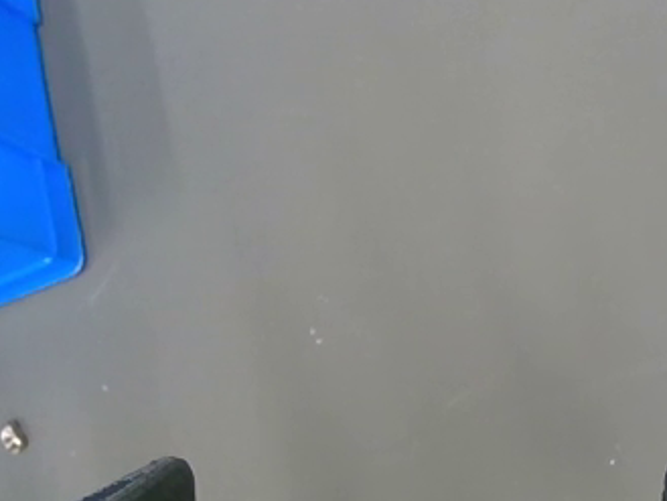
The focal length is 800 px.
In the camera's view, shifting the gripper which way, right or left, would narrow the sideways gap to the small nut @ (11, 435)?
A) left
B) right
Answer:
A) left
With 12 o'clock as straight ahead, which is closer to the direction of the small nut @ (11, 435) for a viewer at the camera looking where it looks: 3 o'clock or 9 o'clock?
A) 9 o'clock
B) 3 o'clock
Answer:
A) 9 o'clock
